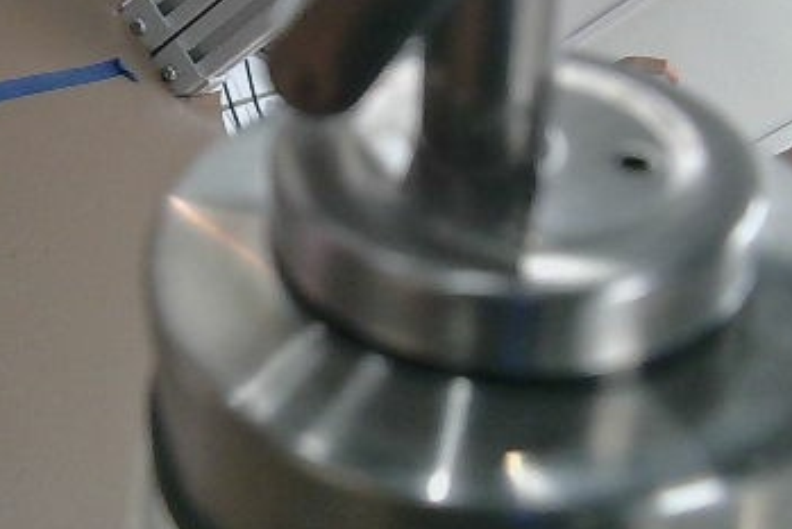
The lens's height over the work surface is 12.1 inches.
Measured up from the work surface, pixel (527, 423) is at 10.1 inches.
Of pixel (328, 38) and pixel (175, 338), pixel (328, 38) is higher.
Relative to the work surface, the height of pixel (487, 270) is 10.3 inches.
